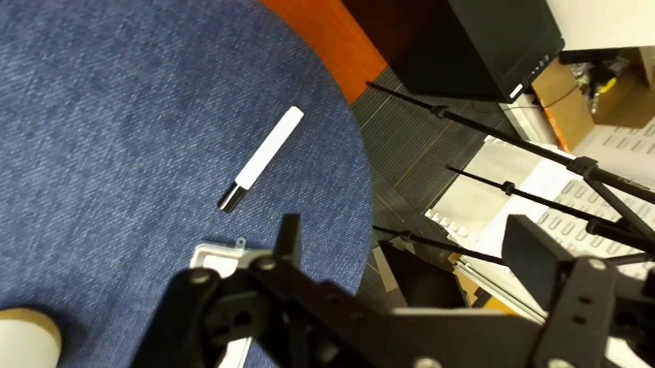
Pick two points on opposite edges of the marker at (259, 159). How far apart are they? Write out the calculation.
Physical size ~ 14.0 cm
Endpoints: (222, 210), (298, 108)
Size in the image = sqrt((298 - 222)**2 + (210 - 108)**2) = 127 px
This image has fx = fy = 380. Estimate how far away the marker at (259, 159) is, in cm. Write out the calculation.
Depth = focal length * physical size / size in the image = 380 * 14.0 / 127 = 41.9 cm
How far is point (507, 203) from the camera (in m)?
1.13
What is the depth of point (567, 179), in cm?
119.1
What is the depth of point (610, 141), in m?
1.20
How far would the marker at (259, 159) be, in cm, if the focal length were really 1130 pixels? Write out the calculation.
Depth = focal length * physical size / size in the image = 1130 * 14.0 / 127 = 124.6 cm
